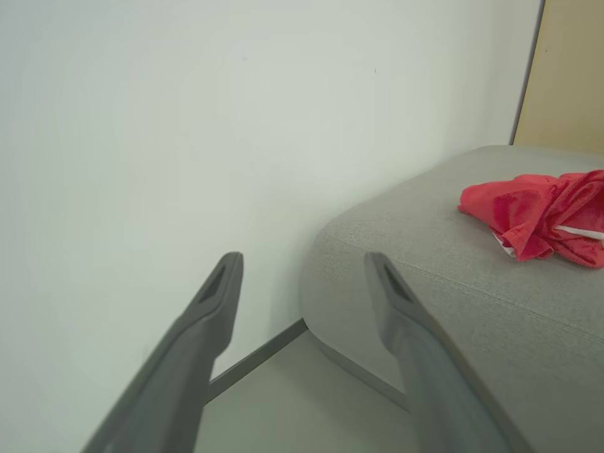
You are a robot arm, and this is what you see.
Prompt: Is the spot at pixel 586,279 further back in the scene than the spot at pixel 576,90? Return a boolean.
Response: false

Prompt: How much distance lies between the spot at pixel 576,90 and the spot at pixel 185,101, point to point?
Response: Close to 1.710 m.

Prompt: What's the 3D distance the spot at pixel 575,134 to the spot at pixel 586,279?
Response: Roughly 1.456 m.

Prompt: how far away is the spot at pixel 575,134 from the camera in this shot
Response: About 1.355 m.

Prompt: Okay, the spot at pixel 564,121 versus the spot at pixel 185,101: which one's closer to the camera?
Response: The closer one is the spot at pixel 185,101.

